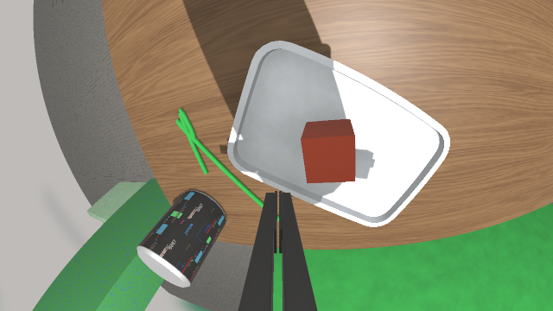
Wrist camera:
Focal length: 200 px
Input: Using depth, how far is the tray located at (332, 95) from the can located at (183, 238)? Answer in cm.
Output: 19.9
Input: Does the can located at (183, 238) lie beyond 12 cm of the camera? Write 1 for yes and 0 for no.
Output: 1
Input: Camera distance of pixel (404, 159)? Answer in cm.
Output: 15.6
